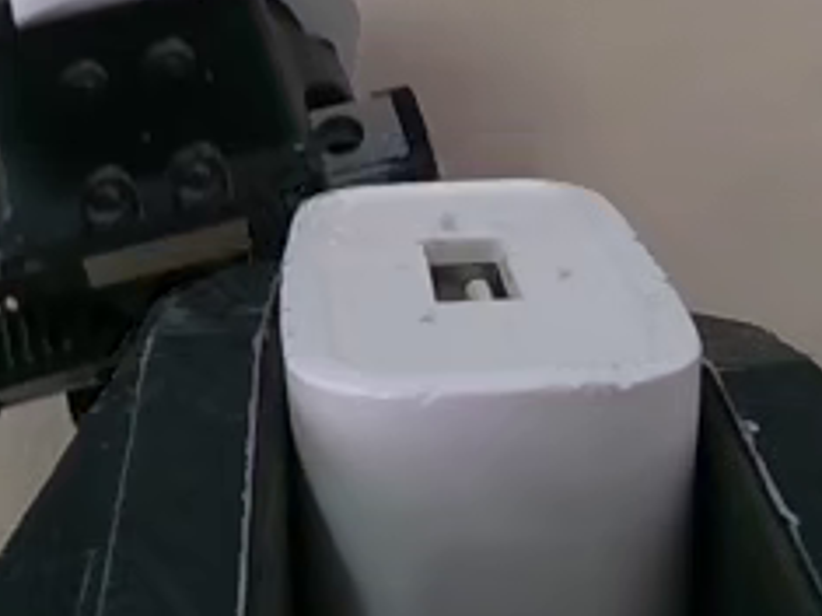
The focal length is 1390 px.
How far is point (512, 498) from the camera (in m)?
0.068
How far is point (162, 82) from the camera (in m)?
0.149
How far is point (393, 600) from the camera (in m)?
0.070
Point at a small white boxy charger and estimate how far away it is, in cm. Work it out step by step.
Position in the image: (487, 344)
Edges: (309, 591), (683, 580)
Size in the image = √((683 − 309)² + (591 − 580)²) = 374 px
Actual size ≈ 1.9 cm
Depth = focal length × actual size ÷ size in the image = 1390 × 1.9 ÷ 374 = 7.1 cm
